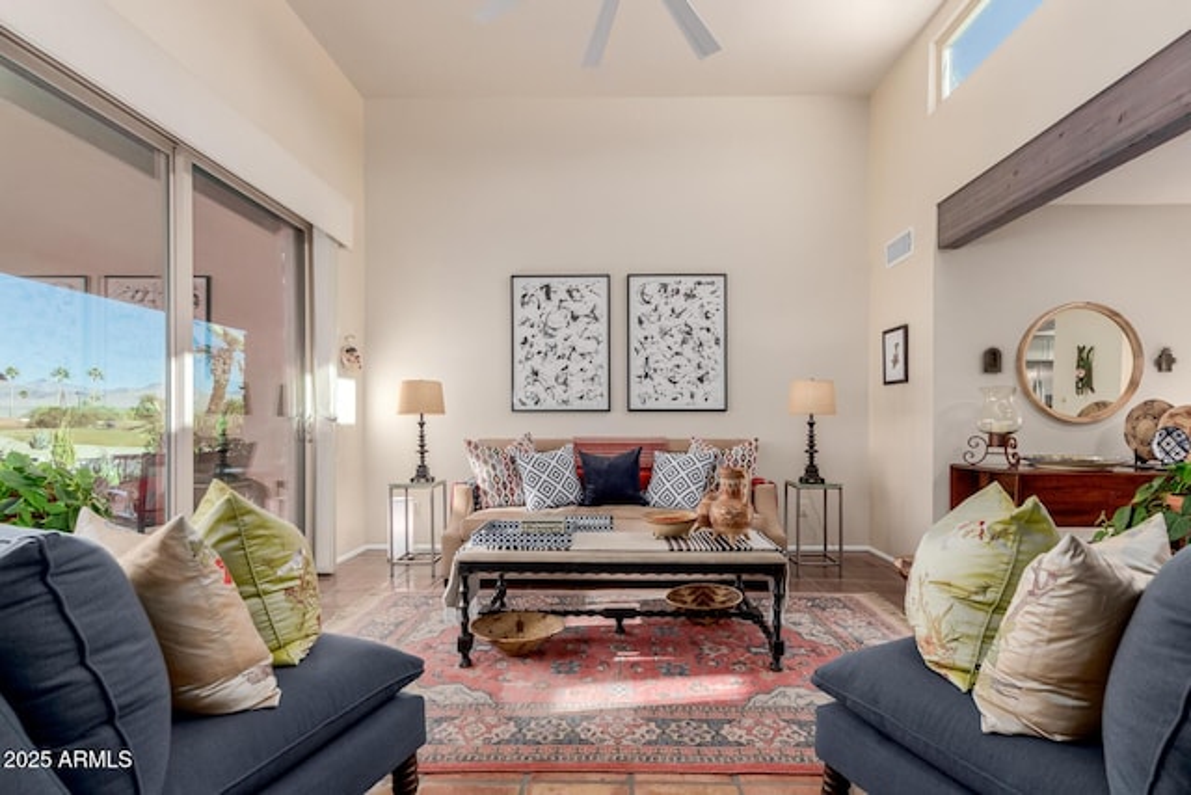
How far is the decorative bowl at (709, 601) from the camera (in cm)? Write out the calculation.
Endpoints: (665, 598), (743, 598)
Actual size ≈ 35.9 cm
Size in the image = 743 - 665 = 78 px
Focal length ≈ 610 px
Distance from the camera = focal length × actual size / size in the image = 610 × 35.9 / 78 = 280.8 cm
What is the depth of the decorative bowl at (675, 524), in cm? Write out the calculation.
Endpoints: (648, 522), (696, 519)
Actual size ≈ 23.2 cm
Size in the image = √((696 - 648)² + (522 - 519)²) = 48 px
Distance from the camera = focal length × actual size / size in the image = 610 × 23.2 / 48 = 294.8 cm
